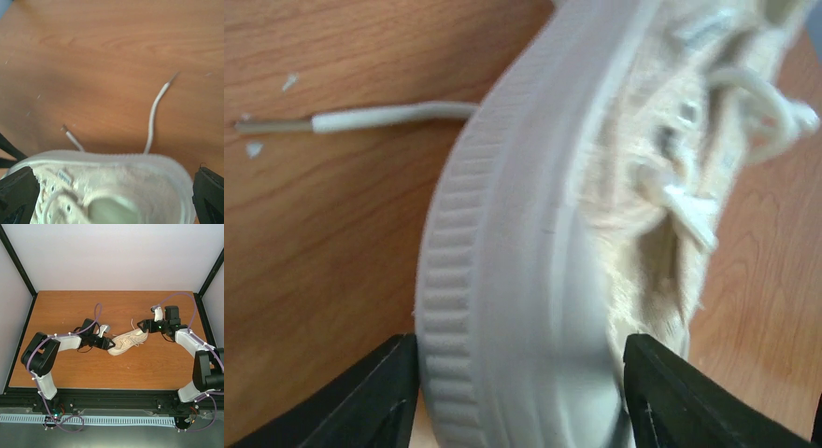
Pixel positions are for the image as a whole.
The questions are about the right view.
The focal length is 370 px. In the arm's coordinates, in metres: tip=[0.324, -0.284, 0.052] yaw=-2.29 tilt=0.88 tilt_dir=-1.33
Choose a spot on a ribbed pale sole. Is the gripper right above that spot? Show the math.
Ribbed pale sole: at (504, 280)
Where the gripper would land: (522, 357)
Offset right in the picture ≈ -0.013 m
Offset up in the picture ≈ 0.018 m
Picture right, in the arm's axes = (cos(yaw), sin(yaw)) = (cos(-2.29), sin(-2.29)) = (-0.659, -0.752)
Picture up, in the arm's axes = (-sin(yaw), cos(yaw)) = (0.752, -0.659)
Move = offset right · picture right + offset up · picture up = -0.013 · (-0.659, -0.752) + 0.018 · (0.752, -0.659) = (0.022, -0.002) m
New position = tip + move = (0.324, -0.284) + (0.022, -0.002) = (0.346, -0.286) m
Distance to move = √(0.022² + (-0.002)²) = 0.022 m
Lined up (within 0.02 m)? 0.022 ≥ 0.02, so no
